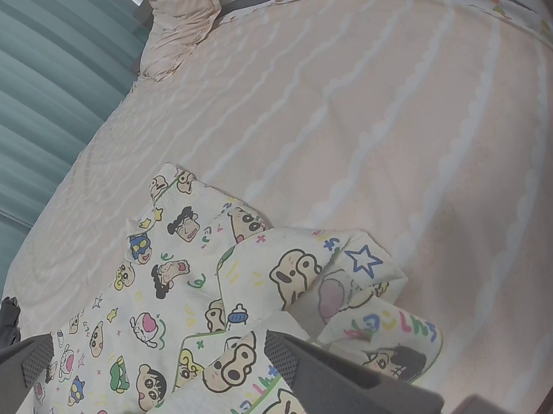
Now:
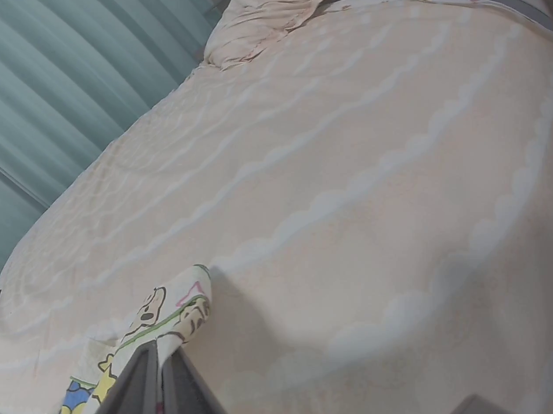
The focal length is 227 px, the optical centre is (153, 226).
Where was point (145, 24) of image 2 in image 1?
[86, 51]
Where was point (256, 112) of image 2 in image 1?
[179, 106]
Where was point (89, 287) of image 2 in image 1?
[110, 220]
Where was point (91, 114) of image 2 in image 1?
[54, 135]
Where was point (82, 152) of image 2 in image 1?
[54, 169]
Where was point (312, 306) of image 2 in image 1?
[206, 162]
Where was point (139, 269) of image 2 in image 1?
[138, 193]
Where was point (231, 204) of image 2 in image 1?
[174, 148]
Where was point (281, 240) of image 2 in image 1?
[194, 150]
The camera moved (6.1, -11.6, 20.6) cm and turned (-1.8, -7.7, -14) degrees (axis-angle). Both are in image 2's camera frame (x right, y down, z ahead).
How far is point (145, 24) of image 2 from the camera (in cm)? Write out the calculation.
Match in image 1: (86, 51)
Lens distortion: too large to triangulate
Estimated depth ≈ 92.1 cm
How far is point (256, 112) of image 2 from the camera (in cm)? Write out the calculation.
Match in image 1: (179, 106)
Lens distortion: too large to triangulate
Estimated depth ≈ 24.6 cm
